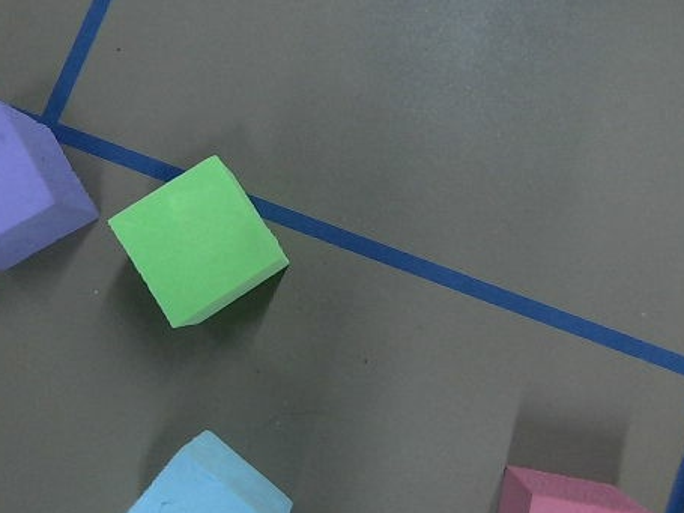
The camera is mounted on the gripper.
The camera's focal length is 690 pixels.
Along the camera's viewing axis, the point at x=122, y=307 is 39.0 cm out.
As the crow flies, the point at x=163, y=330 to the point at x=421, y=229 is 15.4 cm.
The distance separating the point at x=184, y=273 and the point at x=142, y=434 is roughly 11.0 cm.
